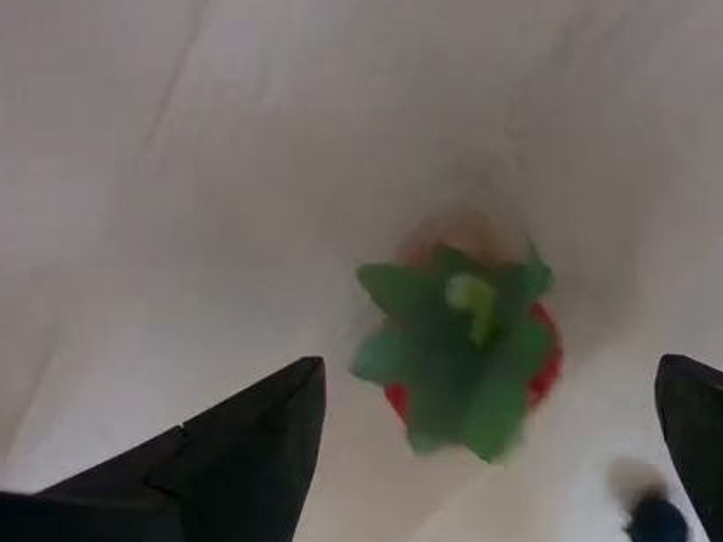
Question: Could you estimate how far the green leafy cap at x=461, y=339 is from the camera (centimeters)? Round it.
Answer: 10 centimeters.

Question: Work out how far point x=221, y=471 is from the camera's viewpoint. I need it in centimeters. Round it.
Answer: 7 centimeters.

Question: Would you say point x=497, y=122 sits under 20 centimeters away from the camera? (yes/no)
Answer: Yes.

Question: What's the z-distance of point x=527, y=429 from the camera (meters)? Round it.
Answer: 0.12 meters.

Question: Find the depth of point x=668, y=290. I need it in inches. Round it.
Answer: 4 inches.

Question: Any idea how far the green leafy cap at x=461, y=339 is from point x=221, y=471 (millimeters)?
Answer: 51 millimeters.

